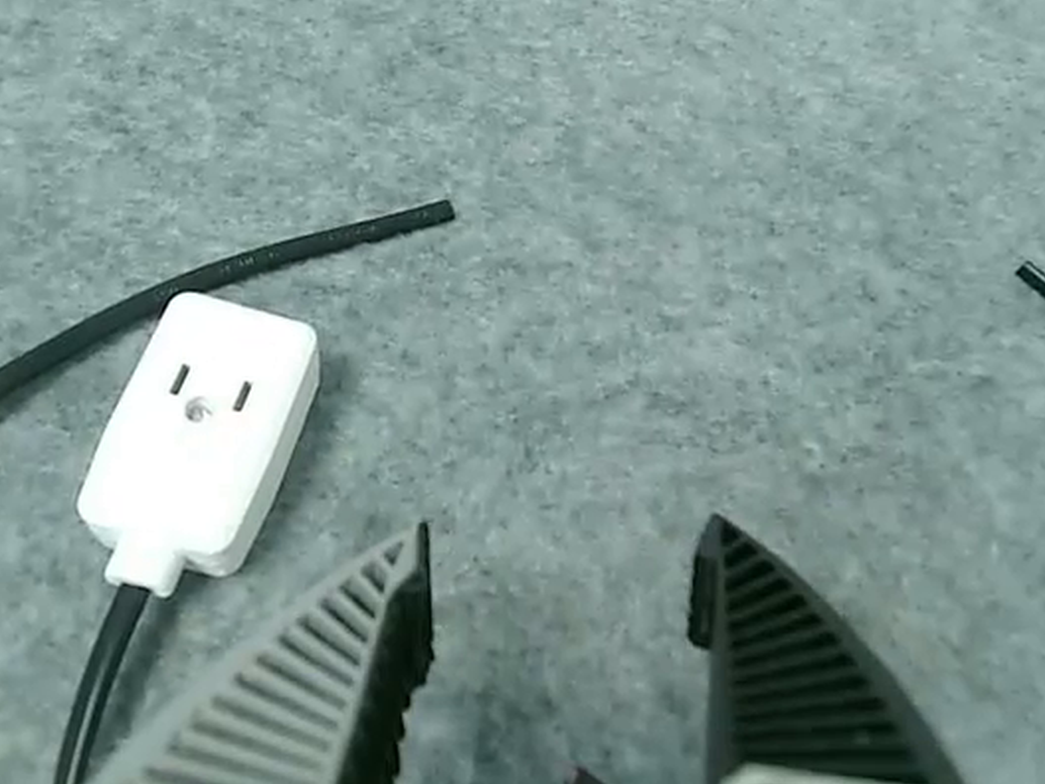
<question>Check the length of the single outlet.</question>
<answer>0.047 m</answer>
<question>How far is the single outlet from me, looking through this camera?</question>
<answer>0.159 m</answer>
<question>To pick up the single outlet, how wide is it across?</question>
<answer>0.031 m</answer>
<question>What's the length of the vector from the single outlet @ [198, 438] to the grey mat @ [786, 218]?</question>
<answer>0.162 m</answer>
